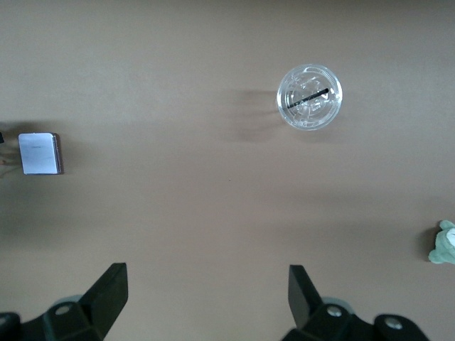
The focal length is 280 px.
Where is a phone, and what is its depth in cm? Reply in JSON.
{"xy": [40, 155], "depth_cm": 56.3}
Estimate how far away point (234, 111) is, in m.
0.558
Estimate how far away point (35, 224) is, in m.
0.605
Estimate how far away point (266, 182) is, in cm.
57.9
